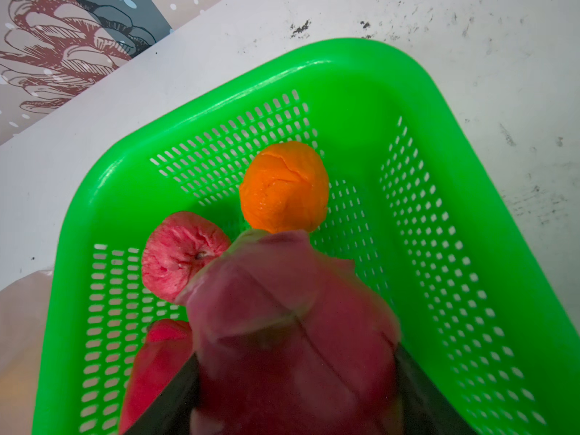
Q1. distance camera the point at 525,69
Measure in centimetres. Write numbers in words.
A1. twenty centimetres

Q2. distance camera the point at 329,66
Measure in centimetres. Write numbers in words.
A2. fifteen centimetres

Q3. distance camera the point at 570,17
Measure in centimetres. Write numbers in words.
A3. twenty centimetres

